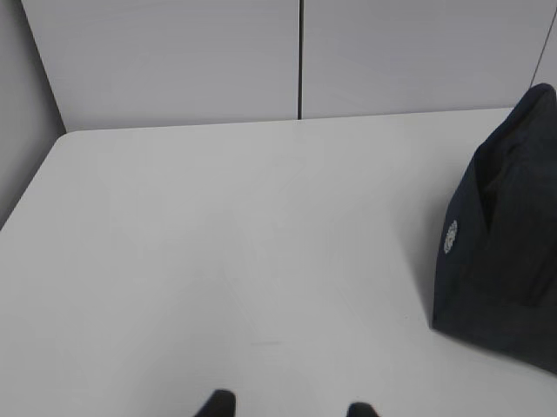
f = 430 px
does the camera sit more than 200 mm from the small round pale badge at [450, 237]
Yes
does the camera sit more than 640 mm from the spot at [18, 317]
No
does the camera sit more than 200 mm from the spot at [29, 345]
Yes
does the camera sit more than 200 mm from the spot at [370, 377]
Yes
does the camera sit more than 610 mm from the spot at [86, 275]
No
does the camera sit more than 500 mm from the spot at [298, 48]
Yes
